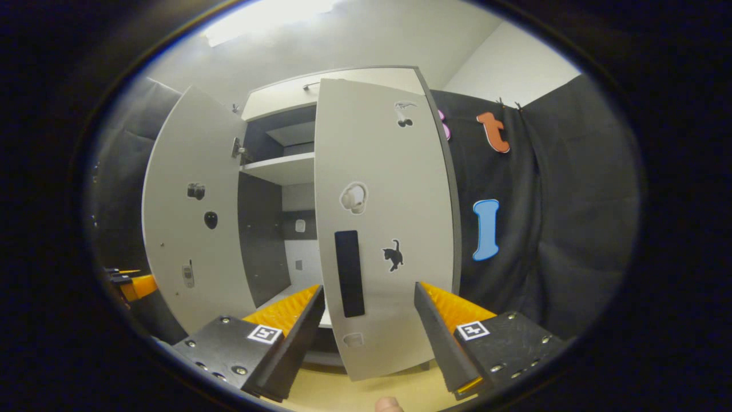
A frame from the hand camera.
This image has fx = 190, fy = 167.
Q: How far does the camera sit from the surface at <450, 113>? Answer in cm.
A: Maybe 74.3 cm.
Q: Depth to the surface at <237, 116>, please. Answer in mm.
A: The surface at <237, 116> sits about 310 mm away.
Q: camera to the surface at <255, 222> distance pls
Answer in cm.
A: The camera is 43.7 cm from the surface at <255, 222>.
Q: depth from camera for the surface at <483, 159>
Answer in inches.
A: Looks like 29.0 in.
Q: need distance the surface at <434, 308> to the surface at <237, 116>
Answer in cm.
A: About 53.5 cm.
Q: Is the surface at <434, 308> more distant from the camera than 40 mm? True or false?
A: True.
